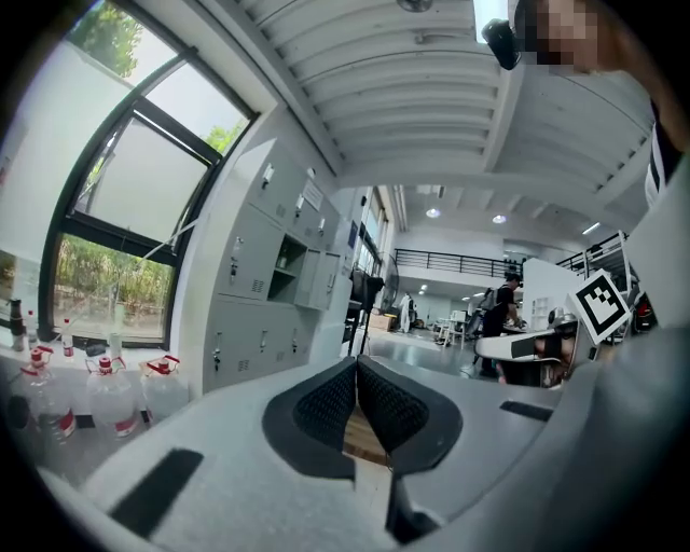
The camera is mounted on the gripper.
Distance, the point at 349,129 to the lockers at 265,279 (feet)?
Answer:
6.3
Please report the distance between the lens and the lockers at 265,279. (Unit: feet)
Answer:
2.8
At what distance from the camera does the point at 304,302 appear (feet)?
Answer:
3.6
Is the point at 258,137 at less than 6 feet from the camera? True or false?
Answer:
true
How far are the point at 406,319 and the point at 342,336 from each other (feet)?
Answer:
11.6
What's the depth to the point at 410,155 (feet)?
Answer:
5.6
